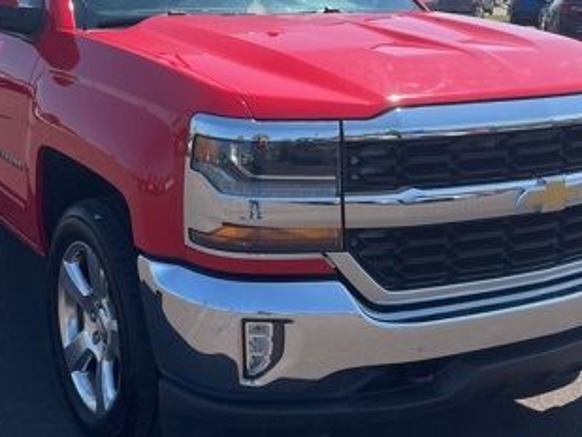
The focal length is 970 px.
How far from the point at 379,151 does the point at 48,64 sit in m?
1.54

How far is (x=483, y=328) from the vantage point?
282 centimetres

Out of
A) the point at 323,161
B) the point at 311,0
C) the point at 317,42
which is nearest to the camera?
the point at 323,161

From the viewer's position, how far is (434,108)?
2.70m

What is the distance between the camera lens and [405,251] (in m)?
2.77

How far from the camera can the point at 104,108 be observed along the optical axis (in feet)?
10.3

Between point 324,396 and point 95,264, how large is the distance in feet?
3.41

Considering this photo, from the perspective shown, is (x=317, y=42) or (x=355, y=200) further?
(x=317, y=42)

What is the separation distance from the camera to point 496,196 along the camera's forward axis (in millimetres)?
2785

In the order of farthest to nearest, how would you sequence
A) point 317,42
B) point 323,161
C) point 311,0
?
1. point 311,0
2. point 317,42
3. point 323,161

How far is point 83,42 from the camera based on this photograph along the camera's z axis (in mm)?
3398

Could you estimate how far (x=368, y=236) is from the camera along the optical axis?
270cm

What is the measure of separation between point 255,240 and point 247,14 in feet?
5.38

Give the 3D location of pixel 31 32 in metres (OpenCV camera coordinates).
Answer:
(-0.97, -0.69, 3.57)

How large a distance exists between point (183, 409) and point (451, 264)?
0.87 m

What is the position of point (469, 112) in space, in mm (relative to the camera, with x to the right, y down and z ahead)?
(498, -298, 2731)

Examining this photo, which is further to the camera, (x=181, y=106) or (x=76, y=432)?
(x=76, y=432)

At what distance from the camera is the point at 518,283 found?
2.95 m

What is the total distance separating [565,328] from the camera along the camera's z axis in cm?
303

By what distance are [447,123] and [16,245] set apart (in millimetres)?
3952

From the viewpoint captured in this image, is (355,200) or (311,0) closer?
(355,200)

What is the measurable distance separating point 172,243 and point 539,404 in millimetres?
1845

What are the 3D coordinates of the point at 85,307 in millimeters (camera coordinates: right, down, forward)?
(-729, 316, 3444)
